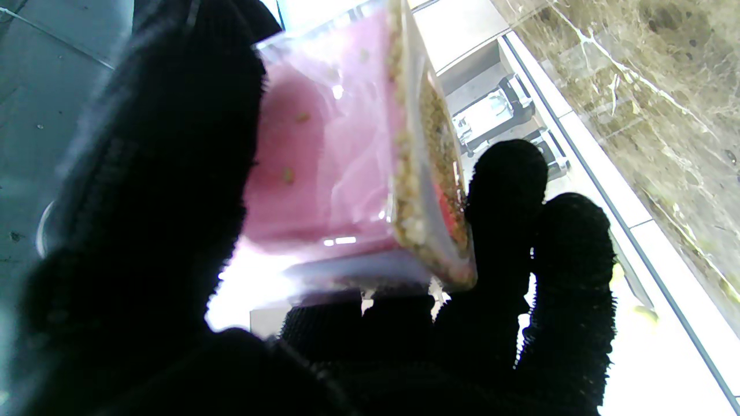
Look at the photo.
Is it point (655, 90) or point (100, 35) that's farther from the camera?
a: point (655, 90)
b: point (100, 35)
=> b
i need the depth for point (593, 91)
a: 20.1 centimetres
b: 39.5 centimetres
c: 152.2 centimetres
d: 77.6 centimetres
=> b
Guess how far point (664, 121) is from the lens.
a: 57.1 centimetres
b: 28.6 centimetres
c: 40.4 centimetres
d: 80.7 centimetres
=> b
